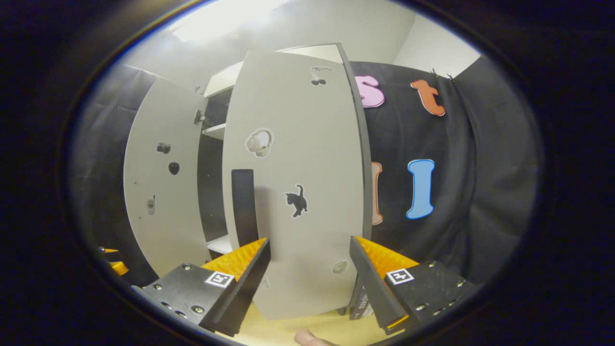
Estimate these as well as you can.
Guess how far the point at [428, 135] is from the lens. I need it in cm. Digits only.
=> 57.4
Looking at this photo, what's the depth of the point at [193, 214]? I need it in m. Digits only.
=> 0.385
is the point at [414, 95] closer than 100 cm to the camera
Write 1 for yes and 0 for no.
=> 1
